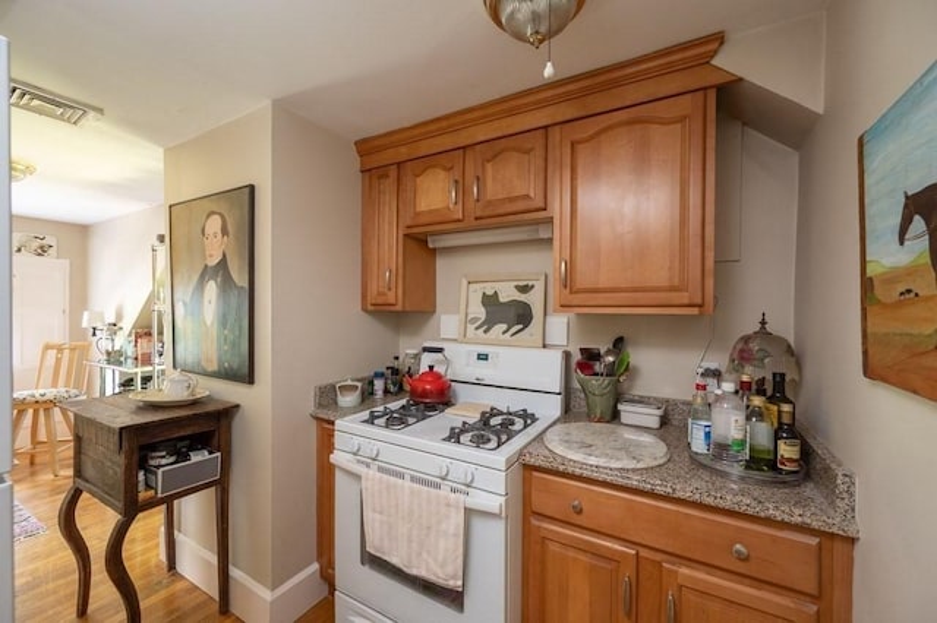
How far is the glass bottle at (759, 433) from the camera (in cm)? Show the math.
Edge pixels: (760, 396), (759, 470)
Actual size ≈ 22.2 cm
Apparent size = sqrt((760 - 759)^2 + (470 - 396)^2) = 74 px
Focal length ≈ 380 px
Depth = focal length * actual size / apparent size = 380 * 22.2 / 74 = 114.0 cm
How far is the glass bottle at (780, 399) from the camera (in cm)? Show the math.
Edge pixels: (781, 371), (774, 427)
Actual size ≈ 16.8 cm
Apparent size = sqrt((781 - 774)^2 + (427 - 371)^2) = 56 px
Depth = focal length * actual size / apparent size = 380 * 16.8 / 56 = 114.0 cm
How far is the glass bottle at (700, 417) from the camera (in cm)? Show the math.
Edge pixels: (699, 380), (699, 454)
Actual size ≈ 25.0 cm
Apparent size = 454 - 380 = 74 px
Depth = focal length * actual size / apparent size = 380 * 25.0 / 74 = 128.4 cm
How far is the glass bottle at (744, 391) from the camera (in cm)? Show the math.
Edge pixels: (744, 373), (744, 409)
Actual size ≈ 11.2 cm
Apparent size = 409 - 373 = 36 px
Depth = focal length * actual size / apparent size = 380 * 11.2 / 36 = 118.2 cm
